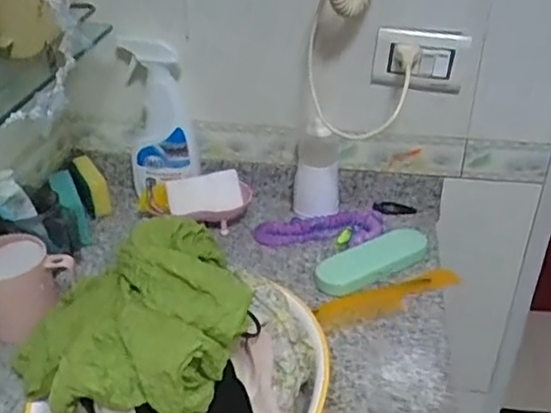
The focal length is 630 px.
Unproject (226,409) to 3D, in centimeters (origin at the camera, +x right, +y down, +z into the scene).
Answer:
(-4.2, 17.3, 53.8)

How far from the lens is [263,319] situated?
663mm

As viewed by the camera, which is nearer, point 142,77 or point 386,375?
point 386,375

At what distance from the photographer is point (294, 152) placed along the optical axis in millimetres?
906

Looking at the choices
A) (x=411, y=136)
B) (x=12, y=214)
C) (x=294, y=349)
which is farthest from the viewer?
(x=411, y=136)

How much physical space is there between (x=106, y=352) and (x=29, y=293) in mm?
214

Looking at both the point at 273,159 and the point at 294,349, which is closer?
the point at 294,349

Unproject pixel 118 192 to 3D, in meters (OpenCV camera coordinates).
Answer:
(-0.240, -0.021, 0.966)

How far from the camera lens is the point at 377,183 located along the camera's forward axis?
3.026 ft

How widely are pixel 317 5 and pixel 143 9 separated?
11.84 inches

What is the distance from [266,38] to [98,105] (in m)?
0.275

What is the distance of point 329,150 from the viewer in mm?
897

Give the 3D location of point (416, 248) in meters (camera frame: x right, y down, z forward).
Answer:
(0.192, 0.057, 0.853)

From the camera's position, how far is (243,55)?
865mm

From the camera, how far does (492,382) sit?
1.155m

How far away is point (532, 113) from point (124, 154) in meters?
0.598

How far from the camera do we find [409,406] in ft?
2.144

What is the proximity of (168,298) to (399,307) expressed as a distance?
1.145 ft

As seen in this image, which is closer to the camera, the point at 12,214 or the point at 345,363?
the point at 345,363

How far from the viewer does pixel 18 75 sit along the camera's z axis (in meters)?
0.637

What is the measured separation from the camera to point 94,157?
982 millimetres

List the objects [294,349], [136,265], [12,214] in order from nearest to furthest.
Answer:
[136,265]
[294,349]
[12,214]

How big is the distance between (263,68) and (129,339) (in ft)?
1.539
